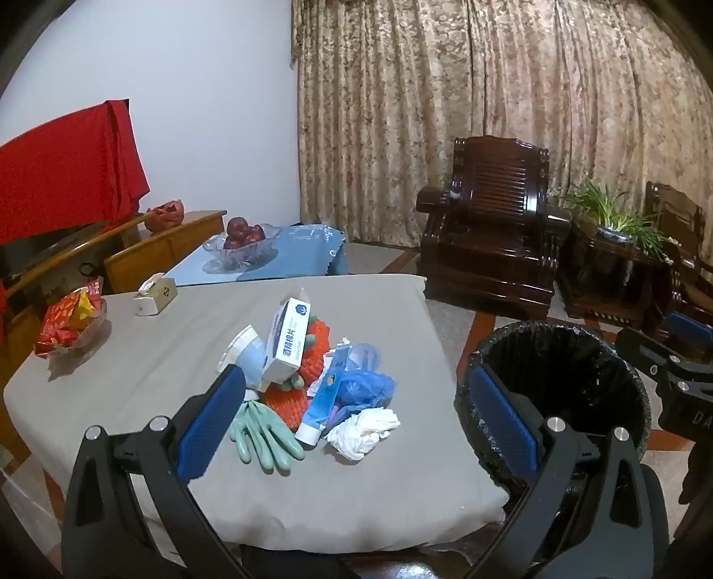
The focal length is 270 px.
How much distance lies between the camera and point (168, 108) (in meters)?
1.176

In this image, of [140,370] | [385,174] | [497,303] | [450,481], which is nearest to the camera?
[450,481]

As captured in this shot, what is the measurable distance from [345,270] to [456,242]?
2.008 ft

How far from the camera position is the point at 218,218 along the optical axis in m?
1.482

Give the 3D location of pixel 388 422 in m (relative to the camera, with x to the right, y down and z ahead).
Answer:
(0.037, 0.161, 0.314)

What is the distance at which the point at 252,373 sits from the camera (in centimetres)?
33.4

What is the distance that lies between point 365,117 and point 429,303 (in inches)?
66.83

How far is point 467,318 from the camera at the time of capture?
137.0 cm

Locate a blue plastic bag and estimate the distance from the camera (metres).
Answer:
[366,385], 0.329 metres

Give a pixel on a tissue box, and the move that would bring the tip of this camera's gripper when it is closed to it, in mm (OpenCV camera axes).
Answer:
(156, 293), offset (-532, -32, 447)

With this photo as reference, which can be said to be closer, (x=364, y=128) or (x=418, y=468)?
(x=418, y=468)

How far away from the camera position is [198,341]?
48.4 centimetres

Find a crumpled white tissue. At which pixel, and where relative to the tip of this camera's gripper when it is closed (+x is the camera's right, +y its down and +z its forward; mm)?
(363, 432), offset (6, 128, 161)

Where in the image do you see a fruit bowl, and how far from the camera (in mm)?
(240, 245), 806 mm

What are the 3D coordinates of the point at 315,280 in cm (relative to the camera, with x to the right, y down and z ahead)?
(-11.2, -3.2, 70.1)

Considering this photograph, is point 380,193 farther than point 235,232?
Yes

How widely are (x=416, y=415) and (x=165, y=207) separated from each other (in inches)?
63.52

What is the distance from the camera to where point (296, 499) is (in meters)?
0.227

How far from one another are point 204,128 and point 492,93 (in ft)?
6.922

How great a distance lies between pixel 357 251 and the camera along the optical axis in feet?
7.787

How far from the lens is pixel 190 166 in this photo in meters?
1.508

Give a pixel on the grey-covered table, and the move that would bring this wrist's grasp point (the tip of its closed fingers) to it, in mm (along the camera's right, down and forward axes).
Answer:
[133, 369], offset (-448, 119, 262)

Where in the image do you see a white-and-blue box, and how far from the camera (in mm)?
(287, 340), 320 mm
